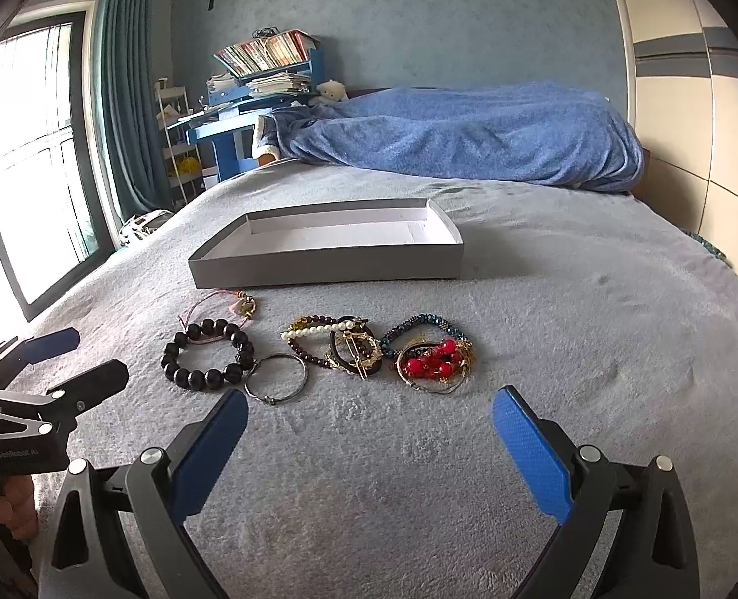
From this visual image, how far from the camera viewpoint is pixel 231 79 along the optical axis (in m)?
1.368

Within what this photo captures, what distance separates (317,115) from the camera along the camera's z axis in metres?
1.127

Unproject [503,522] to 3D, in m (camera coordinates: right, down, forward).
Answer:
(0.064, 0.105, 0.105)

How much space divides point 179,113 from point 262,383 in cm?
236.2

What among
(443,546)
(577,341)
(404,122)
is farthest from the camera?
(404,122)

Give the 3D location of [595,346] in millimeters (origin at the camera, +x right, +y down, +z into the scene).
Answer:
(187, 37, 199)

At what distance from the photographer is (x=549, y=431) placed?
0.245 ft

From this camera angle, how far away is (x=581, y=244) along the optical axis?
1.223 feet

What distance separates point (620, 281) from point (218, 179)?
2091 millimetres

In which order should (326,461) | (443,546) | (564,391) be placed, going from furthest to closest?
(564,391) → (326,461) → (443,546)

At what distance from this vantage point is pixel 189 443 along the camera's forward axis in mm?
70

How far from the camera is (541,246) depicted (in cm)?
36.7

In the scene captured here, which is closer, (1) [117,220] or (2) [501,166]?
(2) [501,166]

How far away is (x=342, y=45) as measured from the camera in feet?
4.344

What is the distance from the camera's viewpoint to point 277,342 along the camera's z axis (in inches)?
9.18

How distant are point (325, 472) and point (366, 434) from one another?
0.032 meters

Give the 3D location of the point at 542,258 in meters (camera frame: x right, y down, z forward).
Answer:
(0.217, -0.053, 0.337)

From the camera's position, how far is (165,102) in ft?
4.737

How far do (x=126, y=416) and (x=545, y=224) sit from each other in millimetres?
601

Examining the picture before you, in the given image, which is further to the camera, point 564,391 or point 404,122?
point 404,122

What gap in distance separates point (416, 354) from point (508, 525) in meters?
0.129

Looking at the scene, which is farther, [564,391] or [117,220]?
[117,220]

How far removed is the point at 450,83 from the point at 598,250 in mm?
1506
